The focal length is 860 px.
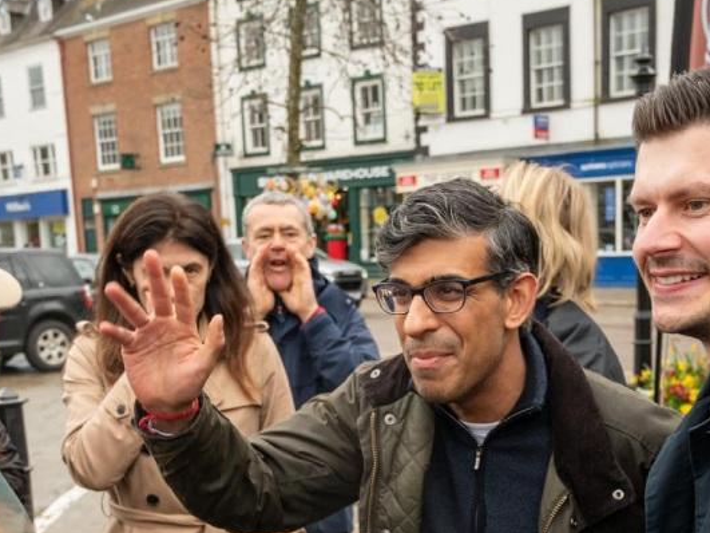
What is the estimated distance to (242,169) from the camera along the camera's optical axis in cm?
2830

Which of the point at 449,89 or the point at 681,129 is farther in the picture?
the point at 449,89

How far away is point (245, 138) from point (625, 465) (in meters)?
27.1

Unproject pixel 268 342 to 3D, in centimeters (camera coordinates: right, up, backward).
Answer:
(-29, -26, -290)

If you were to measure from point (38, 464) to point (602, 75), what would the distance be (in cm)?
1714

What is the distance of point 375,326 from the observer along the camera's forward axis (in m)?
16.0

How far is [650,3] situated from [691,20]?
18.1 m

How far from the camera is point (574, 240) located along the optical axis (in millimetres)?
3126

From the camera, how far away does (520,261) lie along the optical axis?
203 centimetres

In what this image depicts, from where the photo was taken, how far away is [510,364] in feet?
6.49

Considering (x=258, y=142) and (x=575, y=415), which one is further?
(x=258, y=142)

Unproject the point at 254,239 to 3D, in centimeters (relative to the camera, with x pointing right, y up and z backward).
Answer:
(-40, 11, -353)

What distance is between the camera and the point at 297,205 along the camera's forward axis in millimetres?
3698

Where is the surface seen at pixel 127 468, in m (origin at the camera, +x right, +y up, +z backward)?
(-0.63, -0.57, -2.42)

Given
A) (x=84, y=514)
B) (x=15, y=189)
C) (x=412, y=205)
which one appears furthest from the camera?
(x=15, y=189)

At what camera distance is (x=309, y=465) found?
6.98ft

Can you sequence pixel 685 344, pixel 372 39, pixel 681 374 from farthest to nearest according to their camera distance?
pixel 372 39 > pixel 685 344 > pixel 681 374

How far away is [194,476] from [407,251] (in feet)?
2.28

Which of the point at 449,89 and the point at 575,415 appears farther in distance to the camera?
the point at 449,89

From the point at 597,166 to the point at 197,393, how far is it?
20501 mm

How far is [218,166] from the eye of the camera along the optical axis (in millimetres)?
28698

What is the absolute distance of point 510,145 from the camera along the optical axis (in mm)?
22676

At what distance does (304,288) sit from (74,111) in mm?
31565
